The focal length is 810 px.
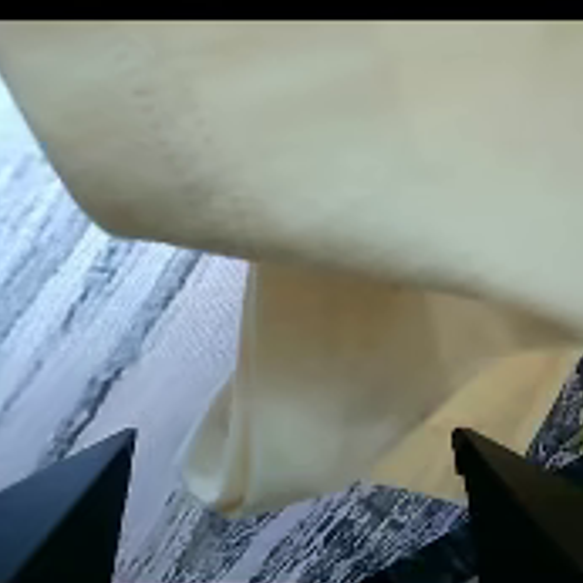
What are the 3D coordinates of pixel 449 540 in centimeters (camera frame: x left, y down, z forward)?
(-6.3, 10.0, 32.0)

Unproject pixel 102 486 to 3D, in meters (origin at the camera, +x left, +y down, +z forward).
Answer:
(0.033, 0.034, 0.141)

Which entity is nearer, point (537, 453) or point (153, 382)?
point (153, 382)

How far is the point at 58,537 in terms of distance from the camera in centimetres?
12.4

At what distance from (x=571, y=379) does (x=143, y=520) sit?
0.516 ft

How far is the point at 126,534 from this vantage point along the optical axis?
249 mm

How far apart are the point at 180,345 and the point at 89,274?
34 millimetres

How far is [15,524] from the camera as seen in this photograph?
114 mm

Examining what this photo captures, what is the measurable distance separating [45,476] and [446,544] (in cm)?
22.7

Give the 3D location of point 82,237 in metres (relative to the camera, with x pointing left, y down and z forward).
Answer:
(0.048, -0.012, 0.187)

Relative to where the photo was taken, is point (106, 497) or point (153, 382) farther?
point (153, 382)

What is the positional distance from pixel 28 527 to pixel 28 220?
0.085 m

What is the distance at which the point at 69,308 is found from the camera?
0.199 m

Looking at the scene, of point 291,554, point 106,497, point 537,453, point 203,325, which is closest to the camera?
point 291,554

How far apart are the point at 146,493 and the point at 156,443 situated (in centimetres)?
2.0

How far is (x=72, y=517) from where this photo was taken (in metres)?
0.128

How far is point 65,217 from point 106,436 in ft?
0.230

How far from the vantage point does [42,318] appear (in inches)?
7.77

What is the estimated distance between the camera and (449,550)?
32.3 cm

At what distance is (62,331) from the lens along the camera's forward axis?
0.200 meters

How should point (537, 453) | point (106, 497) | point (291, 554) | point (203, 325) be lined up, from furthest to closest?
point (537, 453), point (203, 325), point (106, 497), point (291, 554)

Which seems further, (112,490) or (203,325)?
(203,325)

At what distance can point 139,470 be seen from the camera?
9.28 inches
